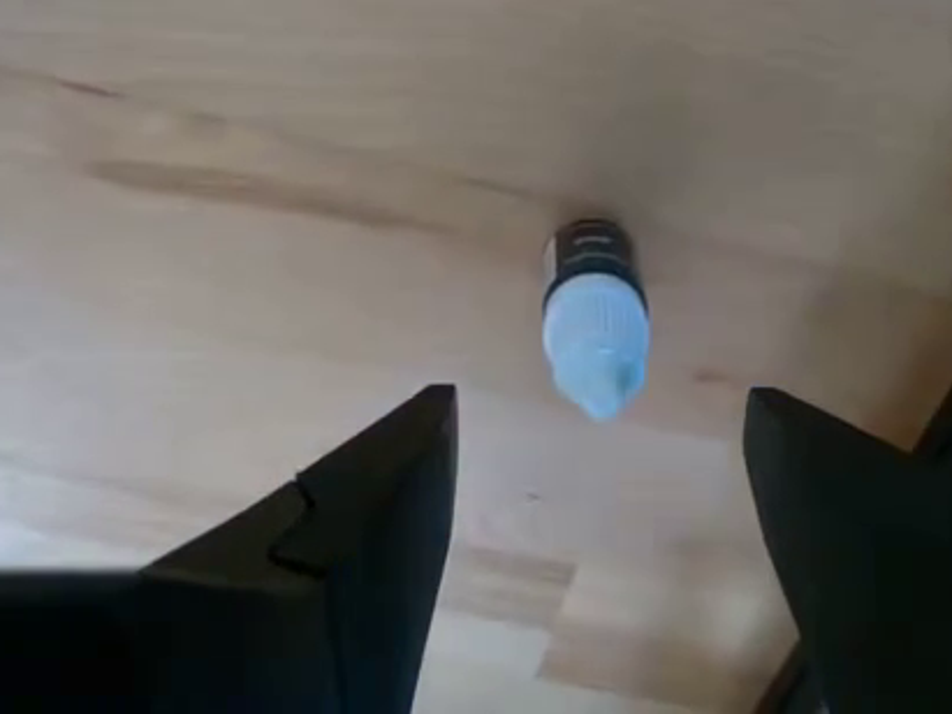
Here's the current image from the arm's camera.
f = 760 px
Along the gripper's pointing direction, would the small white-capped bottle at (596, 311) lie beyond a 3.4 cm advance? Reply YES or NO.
NO.
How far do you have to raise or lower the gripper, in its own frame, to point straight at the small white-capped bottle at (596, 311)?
Approximately 1.0 cm up.
